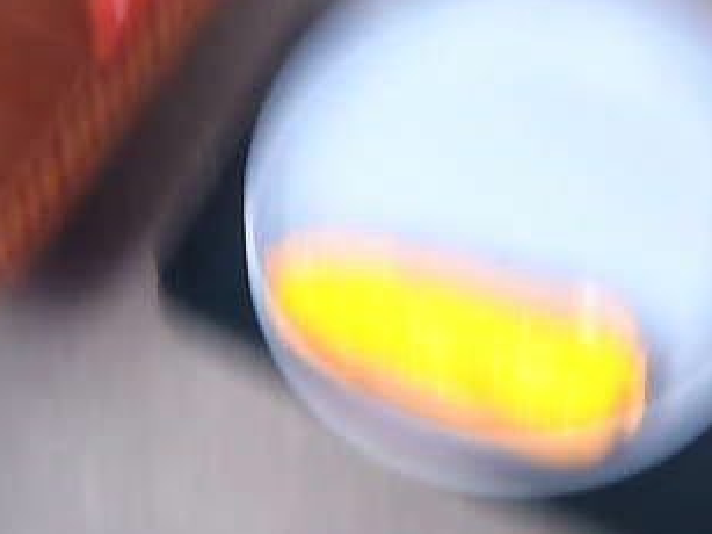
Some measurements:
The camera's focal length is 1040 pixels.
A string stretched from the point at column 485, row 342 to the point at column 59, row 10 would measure 26.2 cm.
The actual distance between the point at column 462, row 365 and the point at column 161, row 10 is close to 18.1 cm.
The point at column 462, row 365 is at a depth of 36.2 cm.
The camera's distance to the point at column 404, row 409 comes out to 38.0 cm.
